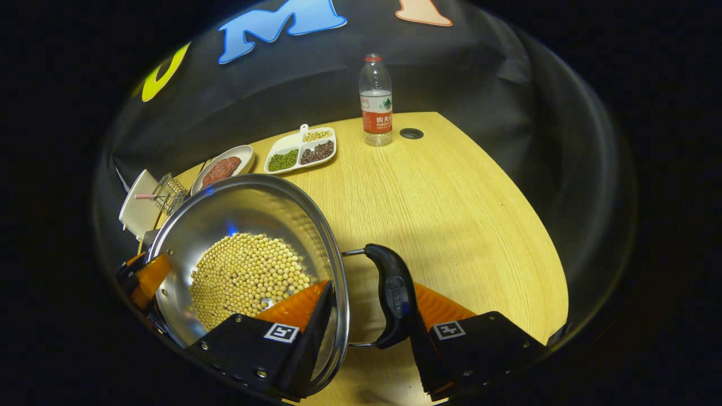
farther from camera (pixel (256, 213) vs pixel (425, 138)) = pixel (425, 138)
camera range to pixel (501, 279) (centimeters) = 15.6
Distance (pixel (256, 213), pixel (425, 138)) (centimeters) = 36.2
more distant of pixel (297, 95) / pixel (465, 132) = pixel (465, 132)
